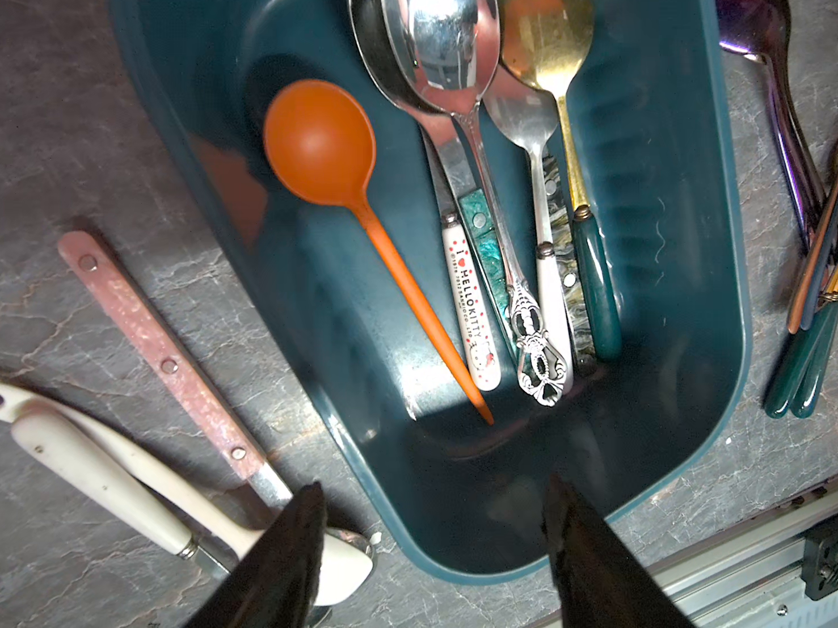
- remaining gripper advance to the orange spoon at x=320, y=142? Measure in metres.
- The orange spoon at x=320, y=142 is 0.092 metres ahead.
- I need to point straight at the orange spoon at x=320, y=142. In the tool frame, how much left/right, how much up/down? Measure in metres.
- It's 0.044 metres left and 0.067 metres up.
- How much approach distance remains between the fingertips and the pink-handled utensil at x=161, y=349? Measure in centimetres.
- Approx. 6.4 centimetres.
